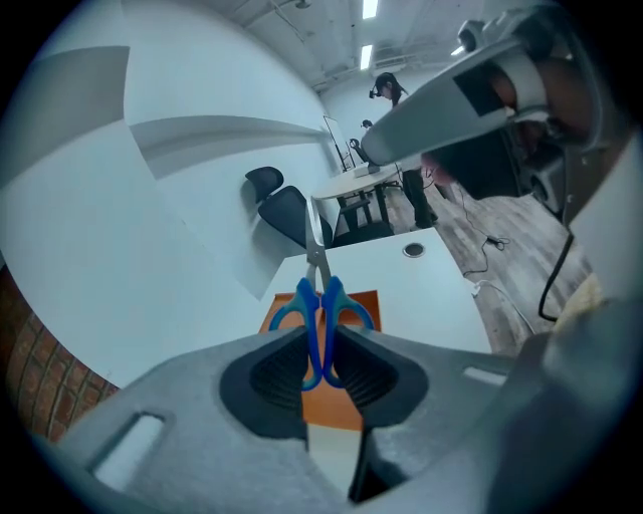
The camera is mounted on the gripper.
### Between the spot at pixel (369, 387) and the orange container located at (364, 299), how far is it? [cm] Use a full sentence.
Taking depth into account, the orange container located at (364, 299) and the spot at pixel (369, 387) are 25.9 centimeters apart.

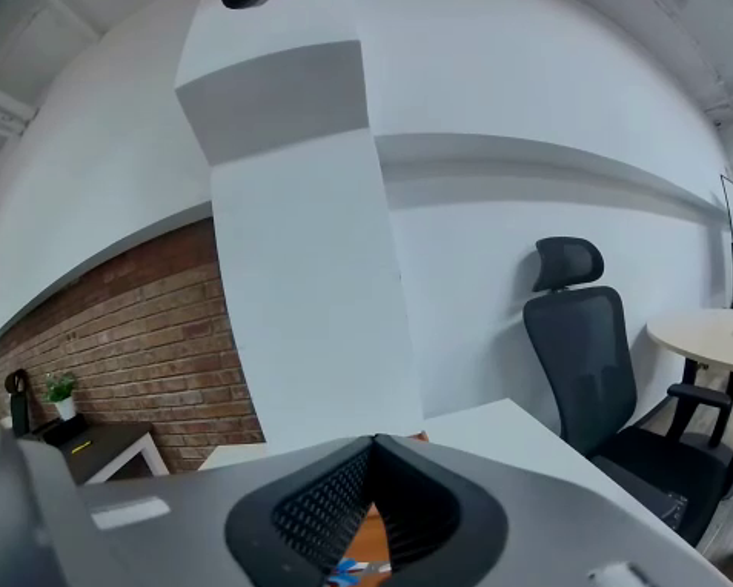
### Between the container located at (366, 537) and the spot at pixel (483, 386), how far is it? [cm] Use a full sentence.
Taking depth into account, the spot at pixel (483, 386) and the container located at (366, 537) are 64.4 centimeters apart.

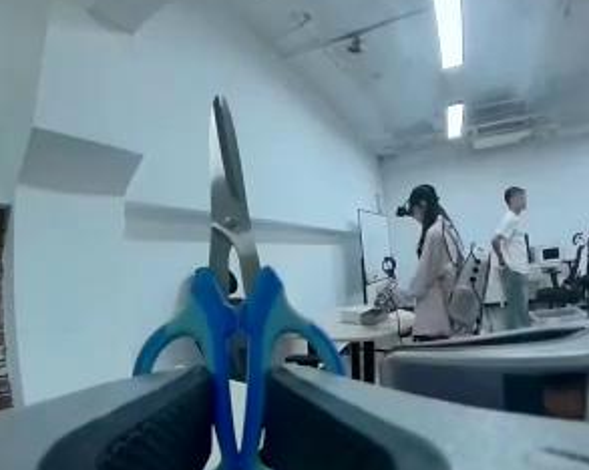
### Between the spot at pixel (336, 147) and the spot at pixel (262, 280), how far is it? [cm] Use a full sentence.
Taking depth into account, the spot at pixel (262, 280) and the spot at pixel (336, 147) are 368.9 centimeters apart.

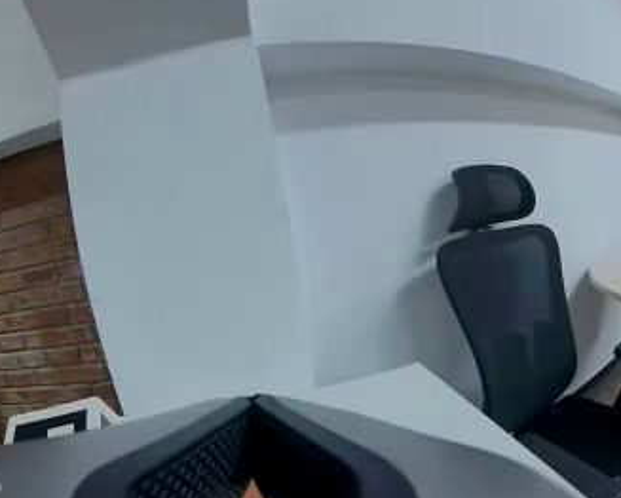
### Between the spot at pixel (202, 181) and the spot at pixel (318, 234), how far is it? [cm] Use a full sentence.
Taking depth into account, the spot at pixel (318, 234) and the spot at pixel (202, 181) are 34.1 centimeters apart.

